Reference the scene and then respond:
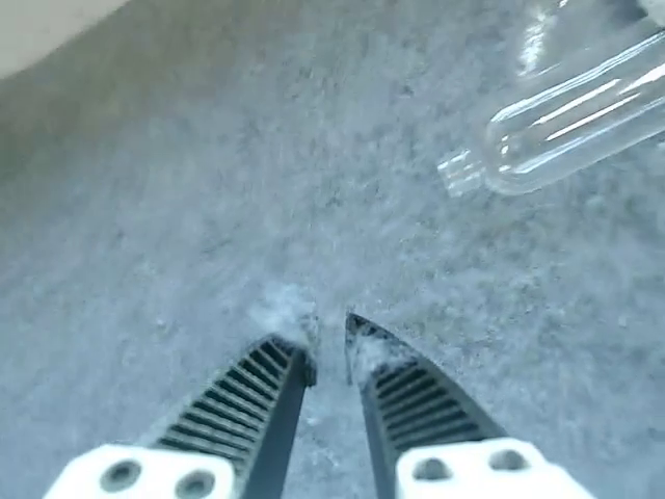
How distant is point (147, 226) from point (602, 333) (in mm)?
270

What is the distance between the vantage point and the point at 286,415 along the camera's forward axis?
0.106 metres

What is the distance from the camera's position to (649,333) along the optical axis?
6.50 inches

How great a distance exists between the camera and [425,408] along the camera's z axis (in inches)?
3.64

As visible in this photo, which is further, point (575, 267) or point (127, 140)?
point (127, 140)

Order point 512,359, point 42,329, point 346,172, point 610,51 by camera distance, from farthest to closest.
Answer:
1. point 42,329
2. point 346,172
3. point 610,51
4. point 512,359

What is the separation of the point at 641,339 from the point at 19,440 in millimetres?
354

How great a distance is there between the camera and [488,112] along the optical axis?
0.736 ft

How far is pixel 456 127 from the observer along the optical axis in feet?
0.755

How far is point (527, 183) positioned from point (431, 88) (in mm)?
76

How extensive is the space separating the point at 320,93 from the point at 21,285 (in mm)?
278

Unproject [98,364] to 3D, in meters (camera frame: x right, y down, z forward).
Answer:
(-0.145, 0.073, 0.293)

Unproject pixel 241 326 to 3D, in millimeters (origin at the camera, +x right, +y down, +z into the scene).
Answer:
(-48, 43, 250)

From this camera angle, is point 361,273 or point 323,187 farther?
point 323,187

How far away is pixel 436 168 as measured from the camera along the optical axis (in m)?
0.227

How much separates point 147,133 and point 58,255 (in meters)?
0.113

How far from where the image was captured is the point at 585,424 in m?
0.165

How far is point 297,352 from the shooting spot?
11.8 cm

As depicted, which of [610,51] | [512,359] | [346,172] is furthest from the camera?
[346,172]

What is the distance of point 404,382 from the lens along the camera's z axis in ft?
0.334

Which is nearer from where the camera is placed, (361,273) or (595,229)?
(595,229)

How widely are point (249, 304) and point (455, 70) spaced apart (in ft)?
0.534

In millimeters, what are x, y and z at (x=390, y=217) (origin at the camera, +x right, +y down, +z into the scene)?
(28, -14, 230)
